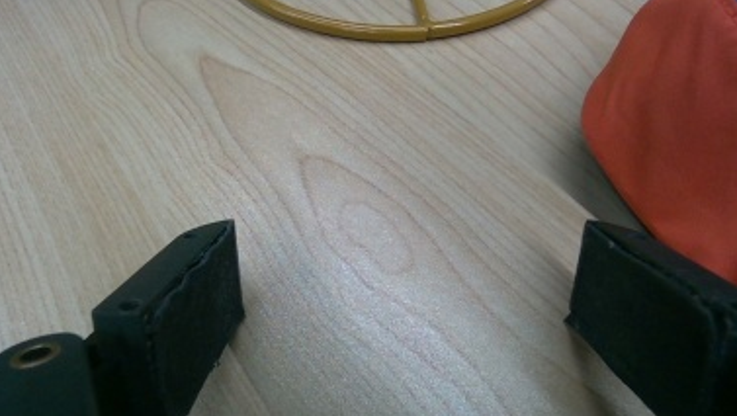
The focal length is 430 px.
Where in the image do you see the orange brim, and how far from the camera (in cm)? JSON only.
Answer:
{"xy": [691, 139], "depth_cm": 9.3}

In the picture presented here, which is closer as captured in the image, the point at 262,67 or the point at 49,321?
the point at 49,321

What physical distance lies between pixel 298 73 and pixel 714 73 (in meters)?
0.110

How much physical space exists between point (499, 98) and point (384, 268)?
68 millimetres

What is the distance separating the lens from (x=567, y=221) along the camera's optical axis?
11.2 cm

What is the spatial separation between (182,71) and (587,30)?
0.459ft

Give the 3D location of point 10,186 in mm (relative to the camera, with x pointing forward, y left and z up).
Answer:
(119, 100, 6)

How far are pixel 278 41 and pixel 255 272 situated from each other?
0.085 m

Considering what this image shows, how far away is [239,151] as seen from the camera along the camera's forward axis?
0.407 feet

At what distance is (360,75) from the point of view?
139 mm

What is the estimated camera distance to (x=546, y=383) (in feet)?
0.300

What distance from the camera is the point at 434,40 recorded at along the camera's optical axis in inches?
5.82

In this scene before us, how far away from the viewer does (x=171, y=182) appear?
0.390ft

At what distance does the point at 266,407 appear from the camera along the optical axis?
89 millimetres

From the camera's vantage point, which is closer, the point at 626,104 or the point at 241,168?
the point at 626,104

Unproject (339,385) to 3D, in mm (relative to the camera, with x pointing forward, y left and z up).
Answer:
(92, 6, -39)

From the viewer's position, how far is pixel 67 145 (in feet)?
0.412

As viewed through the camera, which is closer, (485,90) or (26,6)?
(485,90)
